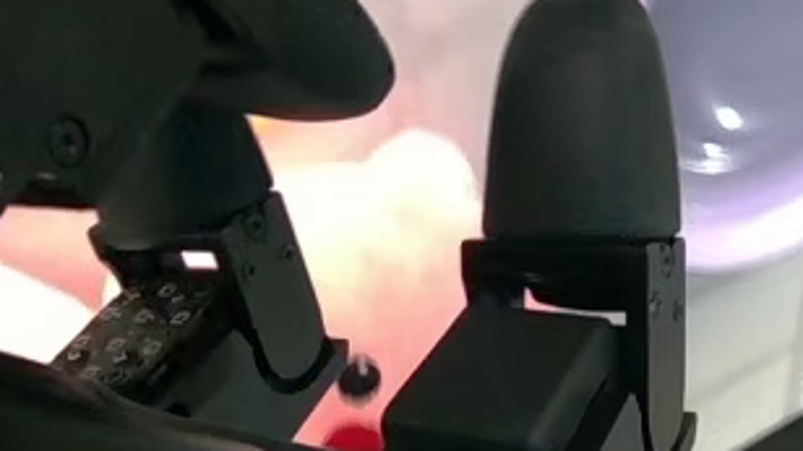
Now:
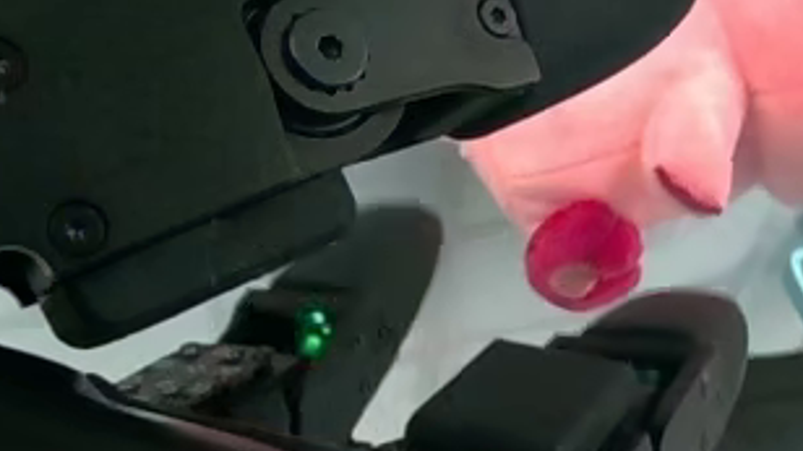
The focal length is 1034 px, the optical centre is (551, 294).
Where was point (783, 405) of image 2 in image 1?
out of view
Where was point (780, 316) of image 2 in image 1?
out of view
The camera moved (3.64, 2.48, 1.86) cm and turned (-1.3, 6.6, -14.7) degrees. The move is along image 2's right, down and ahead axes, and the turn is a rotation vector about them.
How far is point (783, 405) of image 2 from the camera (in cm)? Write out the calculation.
Match in image 1: out of view, so can't triangulate
Estimated depth ~ 97.4 cm
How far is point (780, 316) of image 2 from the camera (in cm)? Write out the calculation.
Match in image 1: out of view, so can't triangulate
Estimated depth ~ 60.1 cm
